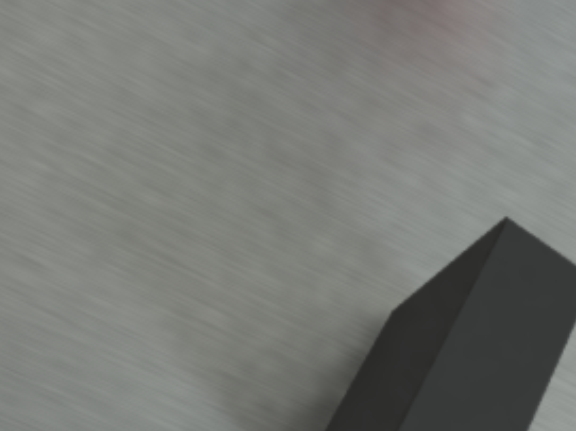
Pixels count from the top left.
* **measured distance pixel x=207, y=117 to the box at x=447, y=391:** 5.9 in
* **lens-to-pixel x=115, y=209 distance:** 11.7 in
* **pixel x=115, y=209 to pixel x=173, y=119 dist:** 1.6 in
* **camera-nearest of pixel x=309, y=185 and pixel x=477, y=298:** Pixel x=477, y=298
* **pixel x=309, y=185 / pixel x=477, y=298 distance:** 4.3 in
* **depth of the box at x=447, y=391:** 8.4 in
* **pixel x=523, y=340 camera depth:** 8.9 in
